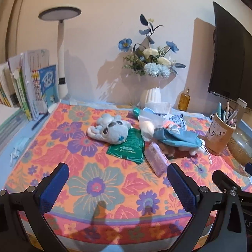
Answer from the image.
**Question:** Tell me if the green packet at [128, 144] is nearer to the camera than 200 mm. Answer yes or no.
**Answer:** no

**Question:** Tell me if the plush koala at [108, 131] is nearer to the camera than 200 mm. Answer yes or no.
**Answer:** no

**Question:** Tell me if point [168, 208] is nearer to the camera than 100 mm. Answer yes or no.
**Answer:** no

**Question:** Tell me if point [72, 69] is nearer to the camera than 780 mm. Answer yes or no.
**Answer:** yes

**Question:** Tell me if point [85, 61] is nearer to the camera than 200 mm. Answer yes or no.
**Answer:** no

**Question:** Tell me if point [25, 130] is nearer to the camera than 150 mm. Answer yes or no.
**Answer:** no

